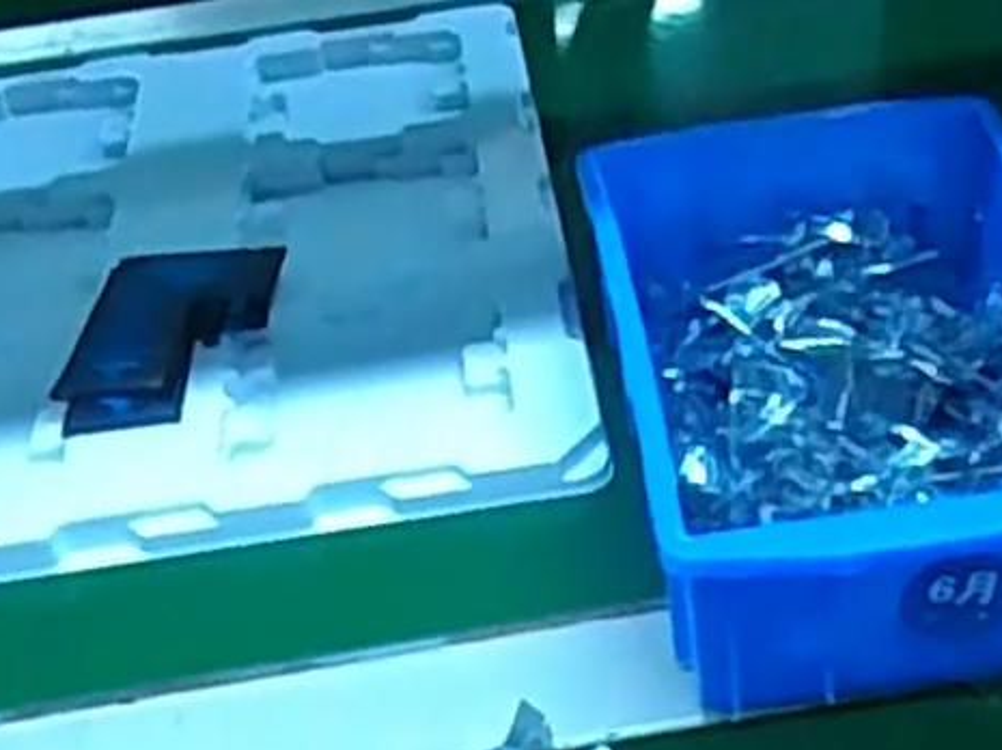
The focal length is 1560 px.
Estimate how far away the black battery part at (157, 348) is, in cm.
51.4
